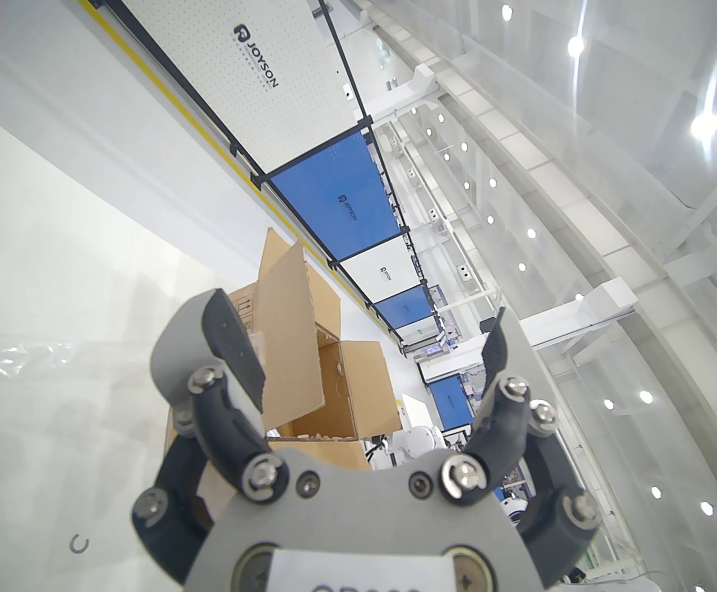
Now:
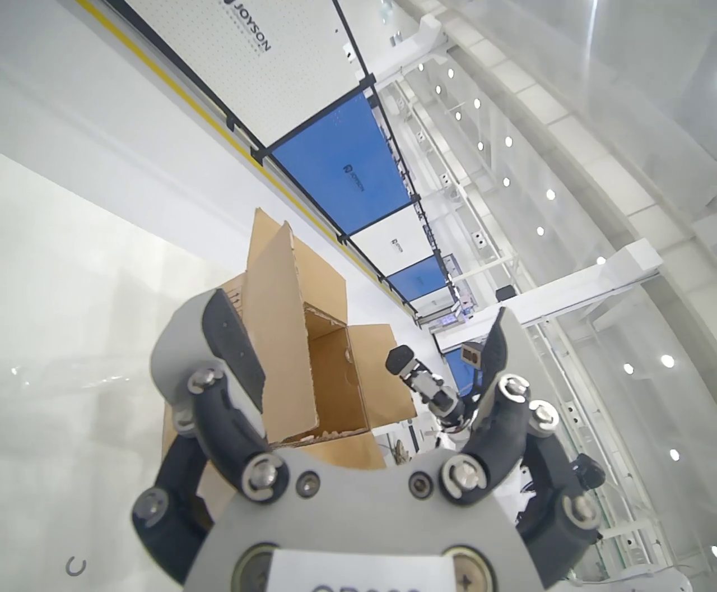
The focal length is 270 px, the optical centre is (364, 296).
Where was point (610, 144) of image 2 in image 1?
[586, 189]
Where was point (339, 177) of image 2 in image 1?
[333, 206]
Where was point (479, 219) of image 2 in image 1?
[465, 253]
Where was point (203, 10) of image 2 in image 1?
[218, 46]
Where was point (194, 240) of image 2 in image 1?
[190, 256]
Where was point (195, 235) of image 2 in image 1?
[192, 251]
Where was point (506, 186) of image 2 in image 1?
[490, 224]
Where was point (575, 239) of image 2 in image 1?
[554, 276]
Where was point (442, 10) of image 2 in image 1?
[436, 61]
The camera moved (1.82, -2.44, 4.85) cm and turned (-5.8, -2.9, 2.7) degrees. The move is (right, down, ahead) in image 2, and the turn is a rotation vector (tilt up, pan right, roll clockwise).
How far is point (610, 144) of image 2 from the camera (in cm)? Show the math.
Same point in image 1: (586, 189)
Lens distortion: too large to triangulate
Estimated depth ~ 431.7 cm
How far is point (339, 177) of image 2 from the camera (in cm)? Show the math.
Same point in image 1: (333, 206)
Lens distortion: small
With the camera's turn undone = (333, 206) rotated by (5.8, 2.9, -2.7) degrees = (341, 176)
Shift in x = 341 - 339 = 2 px, too small to triangulate
Estimated depth ~ 272.6 cm
